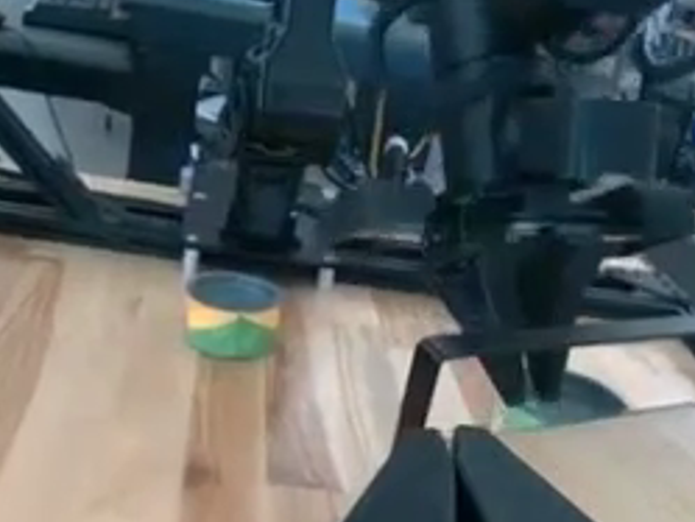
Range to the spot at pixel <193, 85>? 1110 millimeters
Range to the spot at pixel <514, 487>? 85 millimeters
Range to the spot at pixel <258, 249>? 730 millimeters
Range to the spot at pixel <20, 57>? 1059 millimeters
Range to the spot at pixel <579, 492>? 243 millimeters
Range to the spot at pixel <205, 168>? 726 millimeters
